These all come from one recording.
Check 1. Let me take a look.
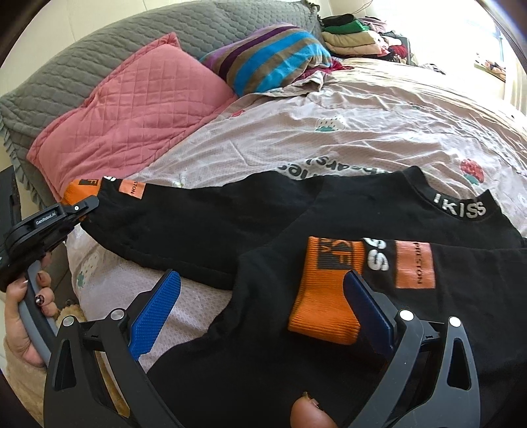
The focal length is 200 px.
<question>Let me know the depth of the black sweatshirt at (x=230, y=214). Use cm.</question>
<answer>Approximately 22.9 cm.</answer>
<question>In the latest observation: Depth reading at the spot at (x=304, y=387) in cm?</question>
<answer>Roughly 9.5 cm.</answer>
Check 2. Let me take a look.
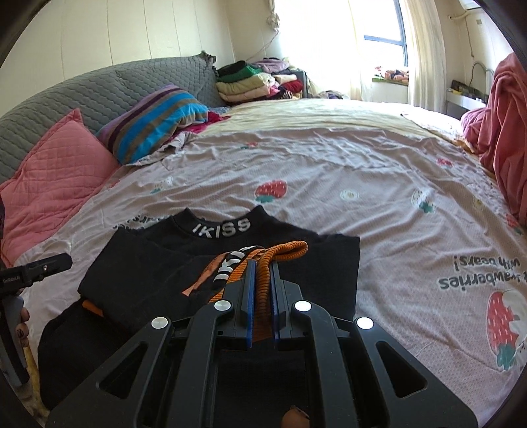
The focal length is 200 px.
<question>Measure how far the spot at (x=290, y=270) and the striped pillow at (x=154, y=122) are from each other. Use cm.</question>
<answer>The distance is about 83.9 cm.</answer>
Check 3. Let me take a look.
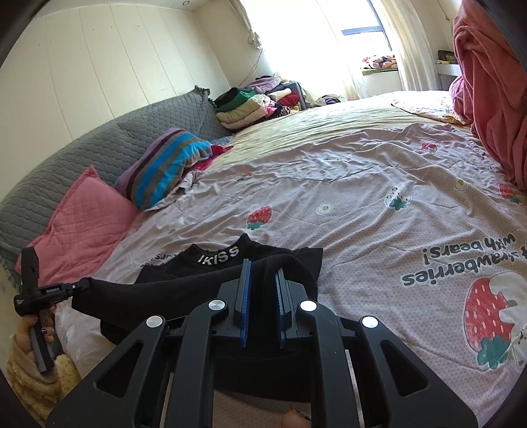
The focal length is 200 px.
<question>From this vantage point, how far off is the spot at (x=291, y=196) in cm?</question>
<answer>Estimated at 45.9 cm.</answer>
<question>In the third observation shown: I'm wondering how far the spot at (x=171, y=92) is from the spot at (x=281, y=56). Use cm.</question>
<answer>~152.0 cm</answer>
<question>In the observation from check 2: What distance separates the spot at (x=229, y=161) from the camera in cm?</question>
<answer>That's 50.9 cm.</answer>
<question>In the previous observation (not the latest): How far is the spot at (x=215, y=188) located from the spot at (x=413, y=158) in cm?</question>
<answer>I'd say 47.9 cm.</answer>
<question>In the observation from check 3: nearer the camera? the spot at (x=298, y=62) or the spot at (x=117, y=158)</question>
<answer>The spot at (x=117, y=158) is closest.</answer>
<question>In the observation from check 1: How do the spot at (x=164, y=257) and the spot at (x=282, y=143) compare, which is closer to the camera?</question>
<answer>The spot at (x=164, y=257), I think.</answer>
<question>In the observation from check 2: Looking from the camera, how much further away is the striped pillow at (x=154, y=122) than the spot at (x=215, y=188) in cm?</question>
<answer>Looks like 30.9 cm.</answer>
